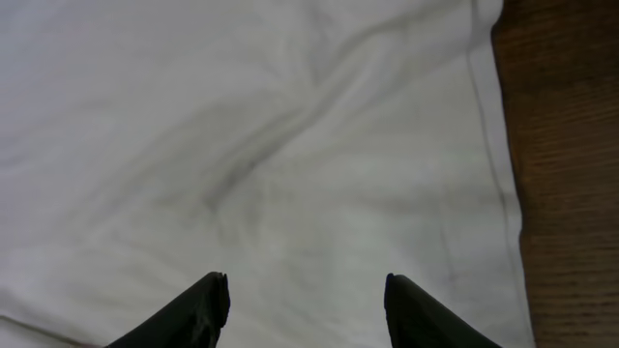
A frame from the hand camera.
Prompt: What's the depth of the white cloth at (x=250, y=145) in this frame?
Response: Approximately 16.9 cm.

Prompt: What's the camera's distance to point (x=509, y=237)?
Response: Approximately 13.3 cm.

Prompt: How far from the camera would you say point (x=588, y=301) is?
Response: Approximately 12.5 cm.

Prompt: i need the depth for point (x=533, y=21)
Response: Approximately 12.7 cm.

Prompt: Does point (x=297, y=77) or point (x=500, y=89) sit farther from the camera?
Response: Point (x=297, y=77).

